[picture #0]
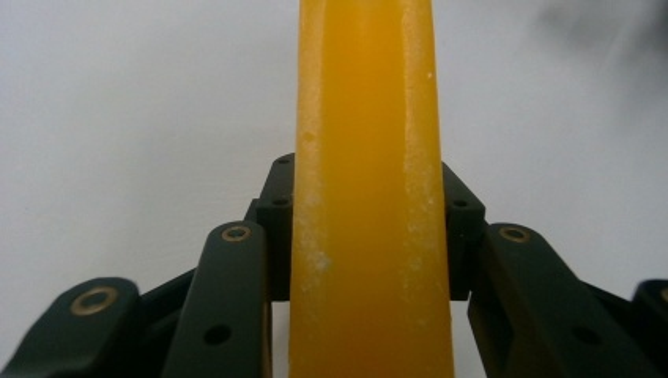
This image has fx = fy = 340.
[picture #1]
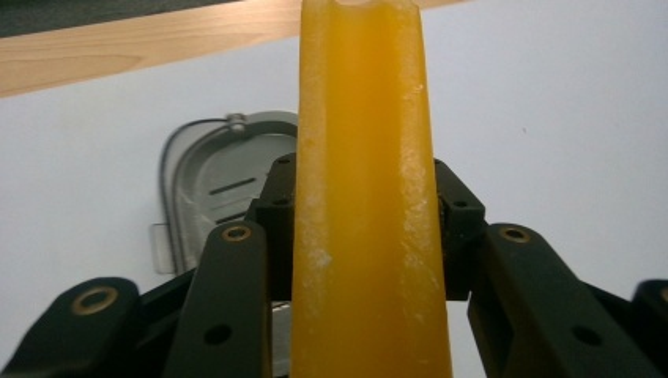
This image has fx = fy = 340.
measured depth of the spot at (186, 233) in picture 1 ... 6.5 inches
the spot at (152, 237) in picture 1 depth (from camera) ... 7.4 inches
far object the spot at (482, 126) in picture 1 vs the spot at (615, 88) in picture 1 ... The spot at (615, 88) in picture 1
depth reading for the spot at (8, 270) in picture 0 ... 5.4 inches
